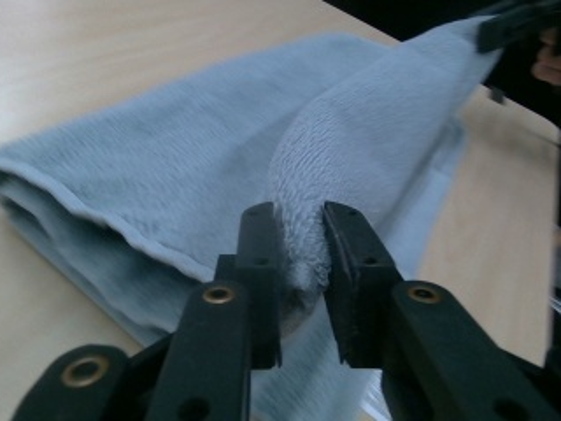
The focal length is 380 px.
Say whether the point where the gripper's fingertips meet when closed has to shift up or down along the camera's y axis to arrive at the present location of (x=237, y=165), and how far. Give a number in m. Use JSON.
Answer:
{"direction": "up", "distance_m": 0.037}

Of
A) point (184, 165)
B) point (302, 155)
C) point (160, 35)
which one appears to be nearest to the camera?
point (302, 155)

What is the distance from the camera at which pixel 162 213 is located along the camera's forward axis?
199 millimetres

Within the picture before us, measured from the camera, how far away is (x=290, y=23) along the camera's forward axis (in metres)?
0.480

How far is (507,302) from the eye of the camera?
10.27 inches

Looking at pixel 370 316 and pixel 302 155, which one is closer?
pixel 370 316

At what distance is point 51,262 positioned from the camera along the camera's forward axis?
175 millimetres

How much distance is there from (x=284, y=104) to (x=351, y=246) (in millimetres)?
248

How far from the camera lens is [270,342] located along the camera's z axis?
7.7cm

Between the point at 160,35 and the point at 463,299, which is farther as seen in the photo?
the point at 160,35

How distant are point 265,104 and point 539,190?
279 mm

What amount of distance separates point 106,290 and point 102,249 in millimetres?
21

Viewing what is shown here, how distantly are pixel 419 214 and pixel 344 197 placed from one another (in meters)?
0.170

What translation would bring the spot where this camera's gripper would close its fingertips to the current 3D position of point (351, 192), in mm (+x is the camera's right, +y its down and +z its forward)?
(24, -15, 40)

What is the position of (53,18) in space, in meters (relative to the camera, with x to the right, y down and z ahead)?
(-0.199, -0.169, 0.322)

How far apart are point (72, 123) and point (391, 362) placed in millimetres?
216

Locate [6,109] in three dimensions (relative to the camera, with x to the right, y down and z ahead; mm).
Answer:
(-175, -64, 233)

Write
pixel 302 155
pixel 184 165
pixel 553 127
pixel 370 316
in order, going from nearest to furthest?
pixel 370 316, pixel 302 155, pixel 184 165, pixel 553 127

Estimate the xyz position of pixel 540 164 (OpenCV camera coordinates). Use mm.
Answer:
(277, -50, 418)

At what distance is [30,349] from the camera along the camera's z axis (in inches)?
5.95

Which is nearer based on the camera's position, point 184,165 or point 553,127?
point 184,165

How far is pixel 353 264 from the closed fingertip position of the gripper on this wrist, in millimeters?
36

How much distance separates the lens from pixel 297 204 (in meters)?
0.123

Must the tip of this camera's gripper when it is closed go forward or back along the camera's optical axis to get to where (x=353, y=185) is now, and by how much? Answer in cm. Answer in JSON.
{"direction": "forward", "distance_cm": 4.5}

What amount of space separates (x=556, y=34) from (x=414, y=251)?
0.660 ft

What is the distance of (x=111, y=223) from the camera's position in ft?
0.554

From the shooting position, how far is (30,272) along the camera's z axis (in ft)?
0.563
